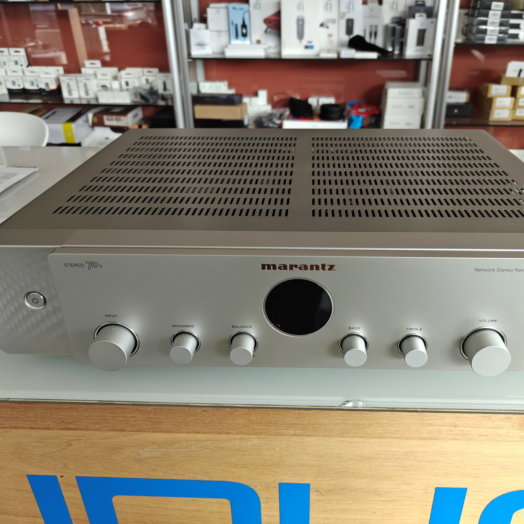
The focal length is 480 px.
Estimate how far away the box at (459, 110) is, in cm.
215.6
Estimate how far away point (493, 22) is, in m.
1.852
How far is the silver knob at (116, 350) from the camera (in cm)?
33.4
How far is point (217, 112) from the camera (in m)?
2.096
